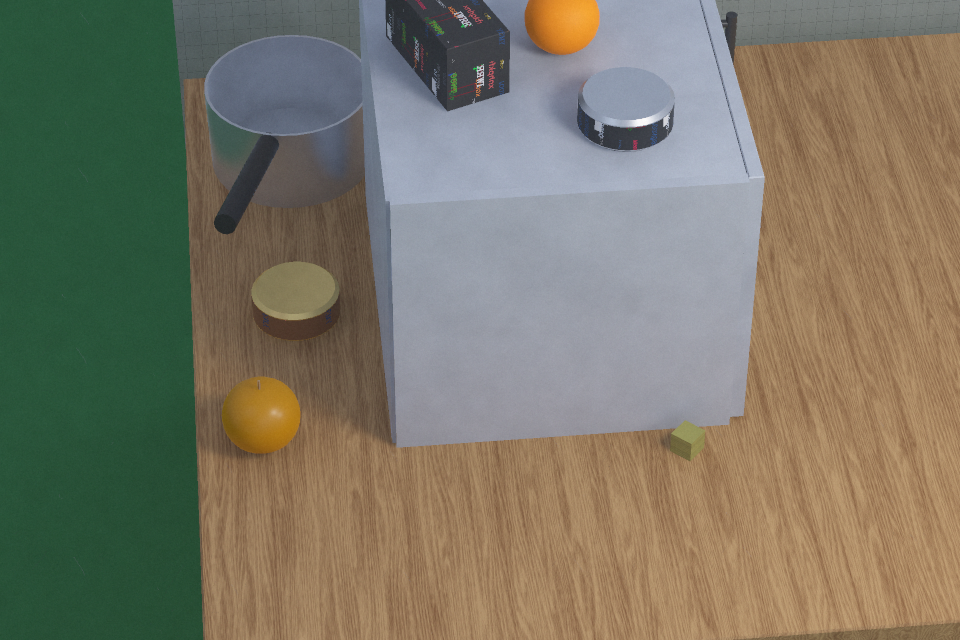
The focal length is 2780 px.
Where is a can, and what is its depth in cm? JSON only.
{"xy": [625, 109], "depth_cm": 241.5}
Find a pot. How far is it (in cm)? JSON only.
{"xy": [284, 103], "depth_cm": 293.8}
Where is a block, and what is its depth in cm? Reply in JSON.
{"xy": [687, 440], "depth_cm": 254.1}
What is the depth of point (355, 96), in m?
2.89
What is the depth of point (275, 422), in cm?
251.9
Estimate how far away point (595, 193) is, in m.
2.39
